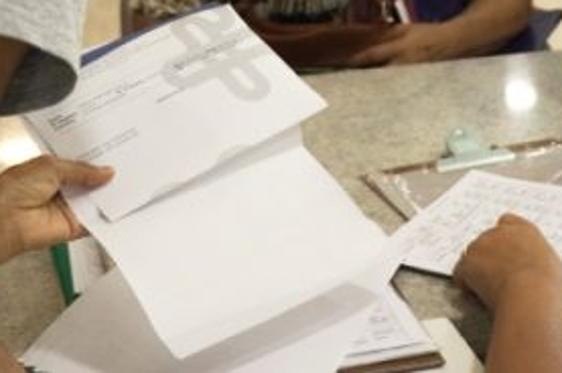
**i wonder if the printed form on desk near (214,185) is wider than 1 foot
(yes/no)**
No

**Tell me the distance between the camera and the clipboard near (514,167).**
4.8 feet

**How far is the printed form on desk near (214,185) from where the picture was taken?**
4.0 feet

